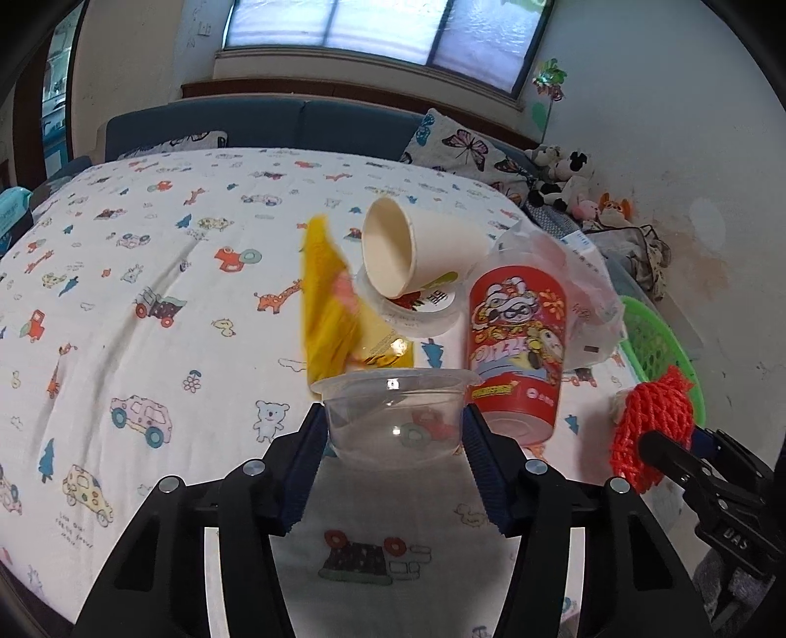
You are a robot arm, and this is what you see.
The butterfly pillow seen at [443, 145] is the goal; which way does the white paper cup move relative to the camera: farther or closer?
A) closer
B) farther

B

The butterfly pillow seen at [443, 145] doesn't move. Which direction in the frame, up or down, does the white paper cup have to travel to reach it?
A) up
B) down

A

